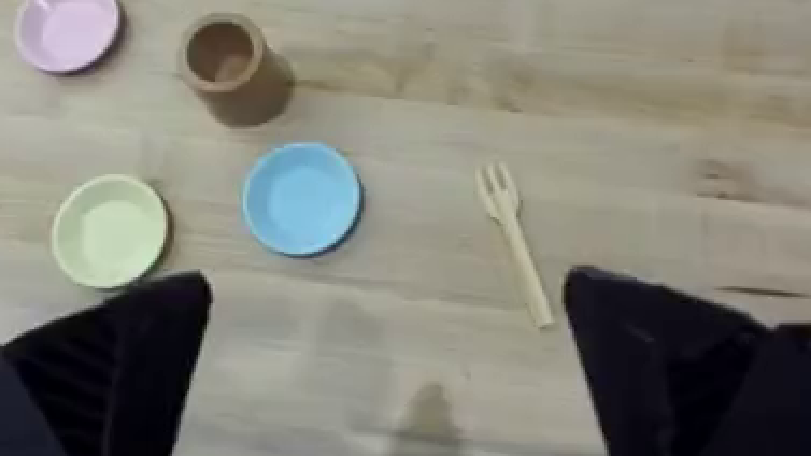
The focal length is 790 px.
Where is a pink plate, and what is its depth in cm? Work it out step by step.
Position in the image: (72, 13)
Edge pixels: (16, 24), (119, 24)
Span in pixels = 119 - 16 = 103 px
Actual span ≈ 7.8 cm
Distance from the camera = focal length · actual span / span in pixels = 790 · 7.8 / 103 = 59.8 cm
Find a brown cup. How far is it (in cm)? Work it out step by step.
Position in the image: (237, 74)
Edge pixels: (194, 23), (274, 116)
Span in pixels = √((274 - 194)² + (116 - 23)²) = 123 px
Actual span ≈ 8.0 cm
Distance from the camera = focal length · actual span / span in pixels = 790 · 8.0 / 123 = 51.4 cm
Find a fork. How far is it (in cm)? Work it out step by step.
Position in the image: (495, 188)
Edge pixels: (488, 164), (542, 325)
Span in pixels = √((542 - 488)² + (325 - 164)²) = 170 px
Actual span ≈ 11.2 cm
Distance from the camera = focal length · actual span / span in pixels = 790 · 11.2 / 170 = 52.0 cm
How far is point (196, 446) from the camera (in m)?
0.496
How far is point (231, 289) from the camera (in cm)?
52.2
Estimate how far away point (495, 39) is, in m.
0.553
